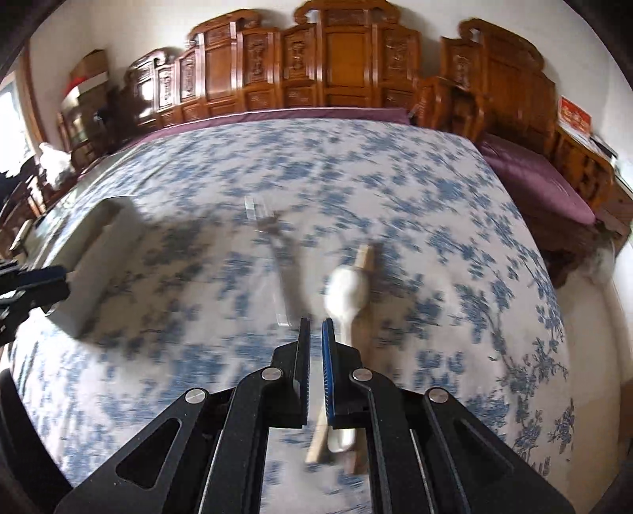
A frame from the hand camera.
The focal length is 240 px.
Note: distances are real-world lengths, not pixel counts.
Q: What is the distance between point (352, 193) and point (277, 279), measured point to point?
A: 0.155 m
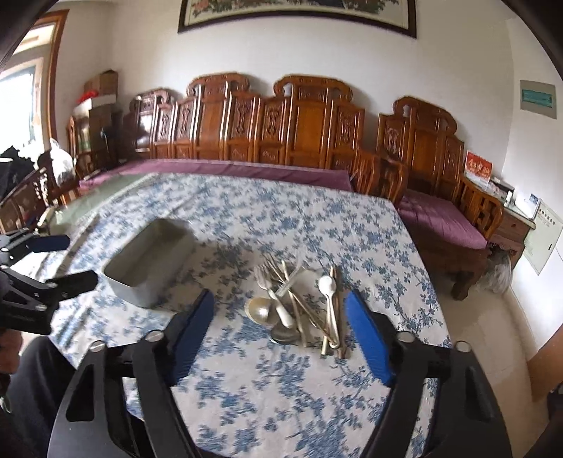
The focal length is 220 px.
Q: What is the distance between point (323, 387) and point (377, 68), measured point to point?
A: 1.641 m
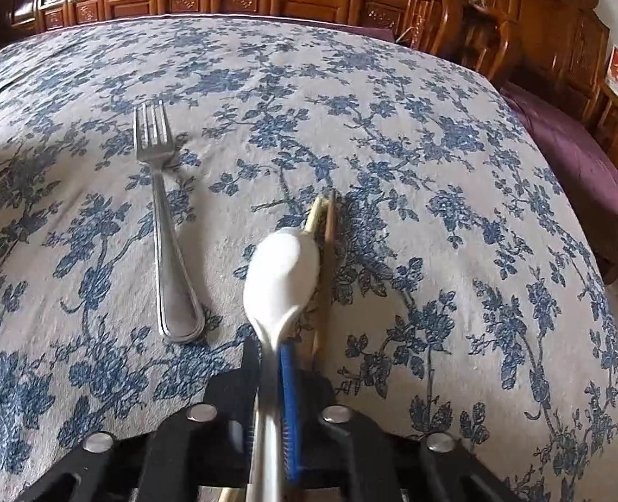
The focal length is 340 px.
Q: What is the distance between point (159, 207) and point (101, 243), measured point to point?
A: 0.038 m
